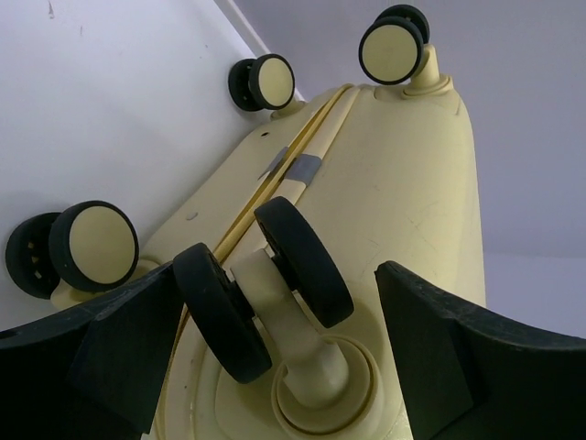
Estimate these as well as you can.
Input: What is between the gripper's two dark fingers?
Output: A double caster wheel
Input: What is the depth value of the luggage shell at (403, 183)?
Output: 229 millimetres
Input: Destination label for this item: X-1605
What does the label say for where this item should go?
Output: The label says it should go to X-1605.
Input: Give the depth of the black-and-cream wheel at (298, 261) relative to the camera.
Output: 116 millimetres
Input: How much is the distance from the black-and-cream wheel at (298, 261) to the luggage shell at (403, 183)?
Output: 137 millimetres
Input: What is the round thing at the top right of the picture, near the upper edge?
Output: A caster wheel
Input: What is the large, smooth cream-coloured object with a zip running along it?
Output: A hard-shell suitcase
